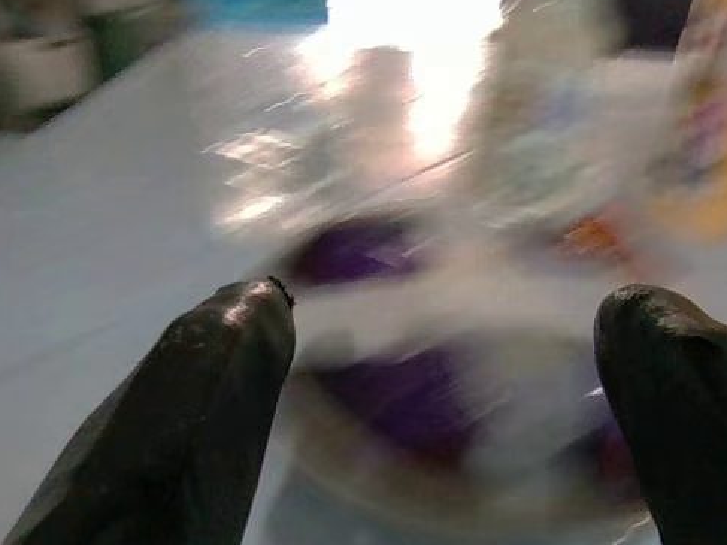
Pixel column 597, row 342 is it farther from camera than pixel column 420, row 393?
No.
Which would the camera see as farther away: pixel column 527, row 27 or pixel column 702, row 414?
pixel column 527, row 27
the depth at pixel column 491, row 132, in centimeters? Just the number.
32.3
